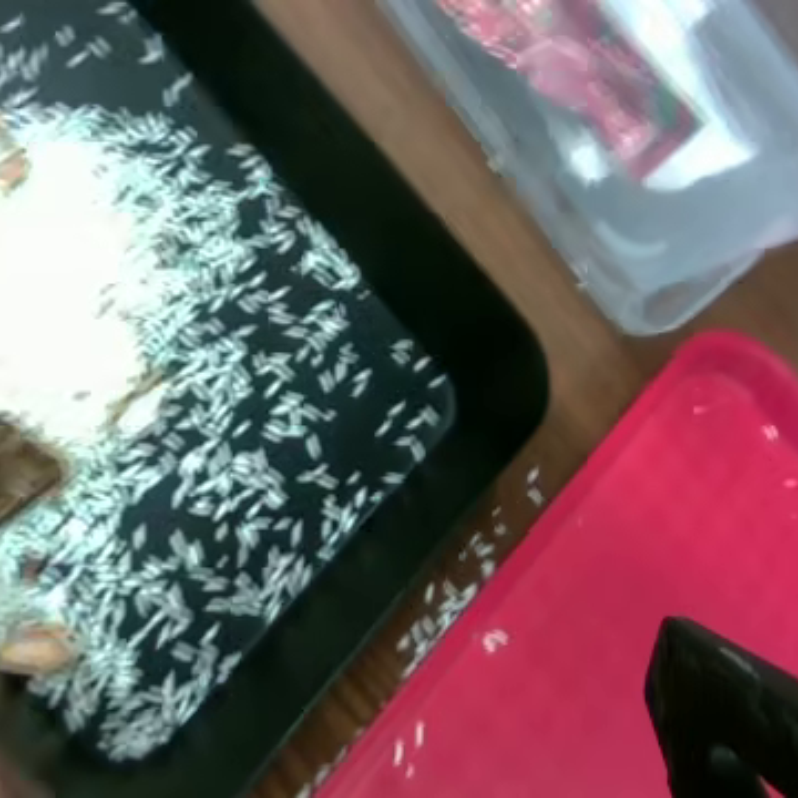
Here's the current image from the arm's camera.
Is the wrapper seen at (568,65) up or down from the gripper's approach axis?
Up
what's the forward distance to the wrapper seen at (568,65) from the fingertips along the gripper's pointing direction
About 0.253 m
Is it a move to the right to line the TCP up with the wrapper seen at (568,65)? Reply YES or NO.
YES
